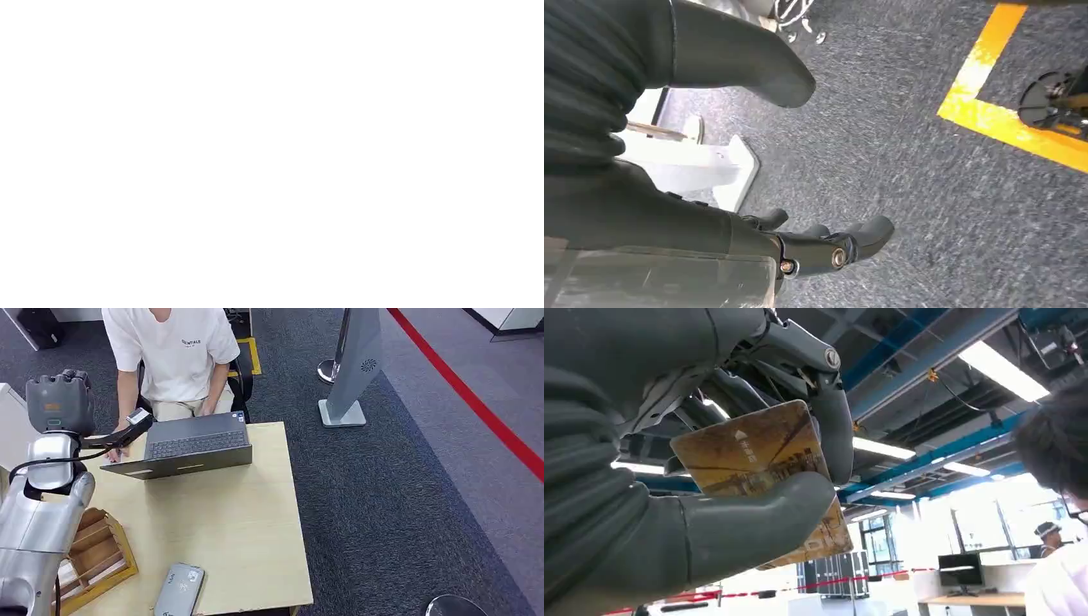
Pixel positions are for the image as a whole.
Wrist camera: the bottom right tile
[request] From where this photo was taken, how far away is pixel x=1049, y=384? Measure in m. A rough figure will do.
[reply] 2.8 meters
